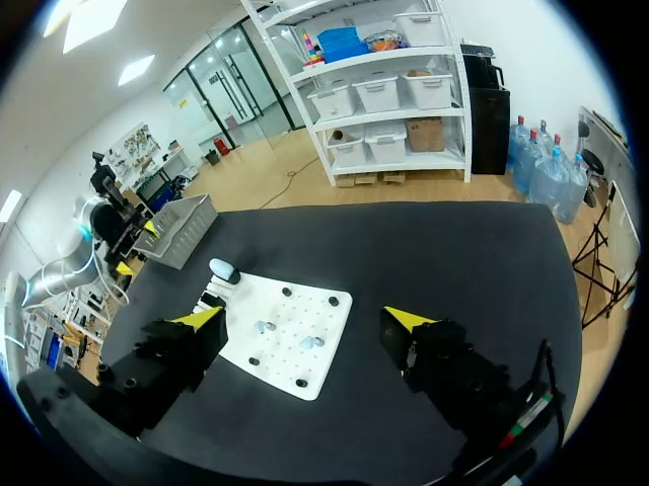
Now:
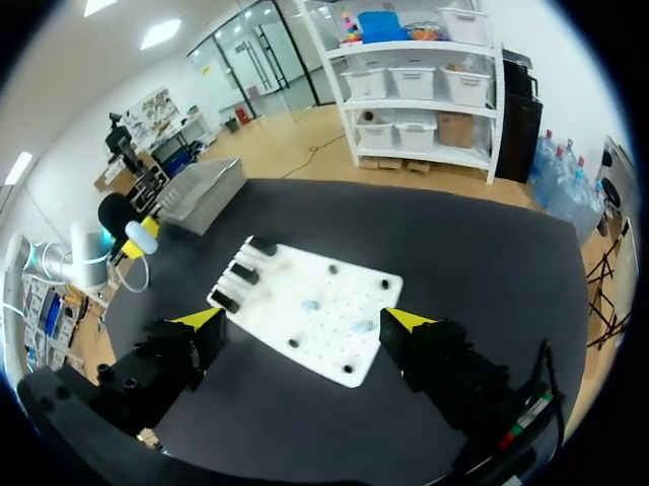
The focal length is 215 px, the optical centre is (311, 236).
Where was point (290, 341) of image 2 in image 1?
[251, 359]
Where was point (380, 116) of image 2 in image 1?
[350, 134]
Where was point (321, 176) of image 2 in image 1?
[300, 200]
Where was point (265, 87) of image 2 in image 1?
[240, 116]
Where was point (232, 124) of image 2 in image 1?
[212, 156]
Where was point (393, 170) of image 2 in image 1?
[370, 185]
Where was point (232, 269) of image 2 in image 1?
[202, 299]
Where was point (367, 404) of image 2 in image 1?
[325, 416]
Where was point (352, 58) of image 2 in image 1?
[318, 78]
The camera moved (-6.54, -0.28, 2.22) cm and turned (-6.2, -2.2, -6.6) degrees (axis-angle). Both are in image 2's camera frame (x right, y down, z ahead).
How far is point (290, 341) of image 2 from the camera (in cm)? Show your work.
In image 1: (251, 359)
Lens distortion: too large to triangulate
Estimated depth ≈ 25.1 cm
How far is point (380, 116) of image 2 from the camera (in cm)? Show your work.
In image 1: (350, 134)
Lens distortion: too large to triangulate
Estimated depth ≈ 132.9 cm
